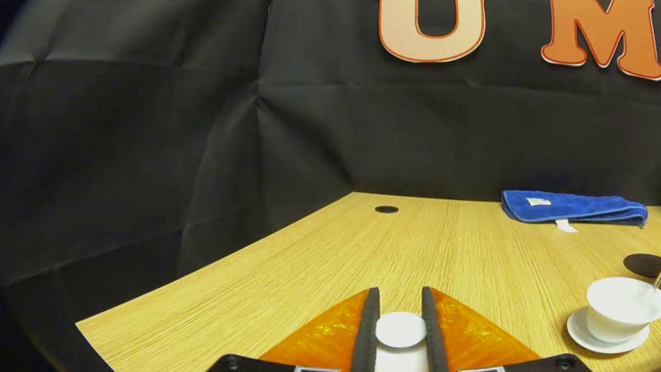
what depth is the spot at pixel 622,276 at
8.9 in
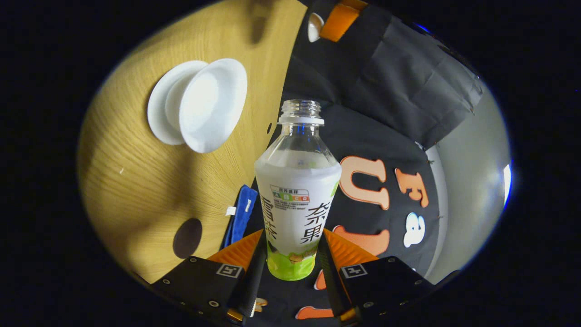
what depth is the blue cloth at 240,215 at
15.9 in
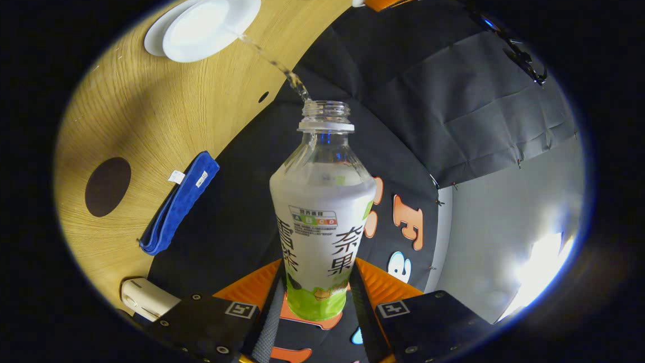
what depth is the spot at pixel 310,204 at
3.0 in
